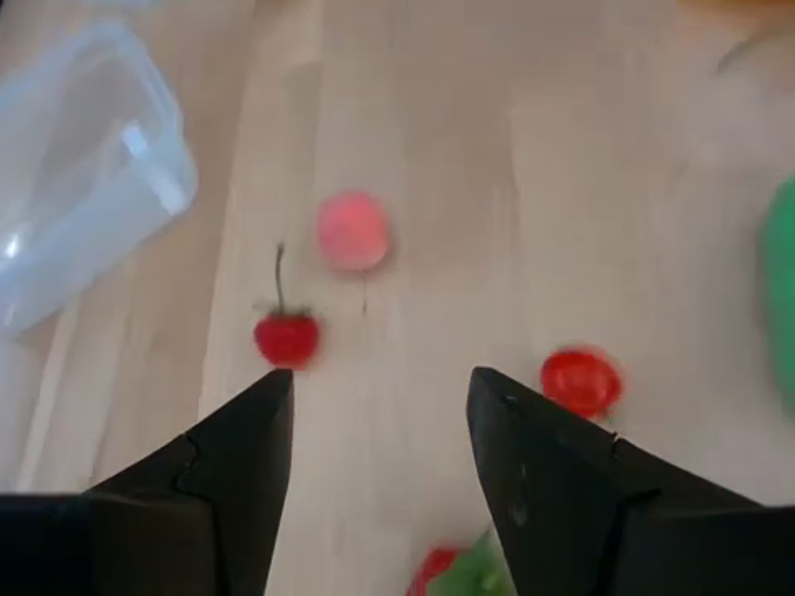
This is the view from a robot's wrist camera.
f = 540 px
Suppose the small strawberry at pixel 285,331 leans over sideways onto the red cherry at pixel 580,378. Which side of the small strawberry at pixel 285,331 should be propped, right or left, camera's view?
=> right
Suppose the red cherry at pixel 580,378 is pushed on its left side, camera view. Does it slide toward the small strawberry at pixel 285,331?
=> no
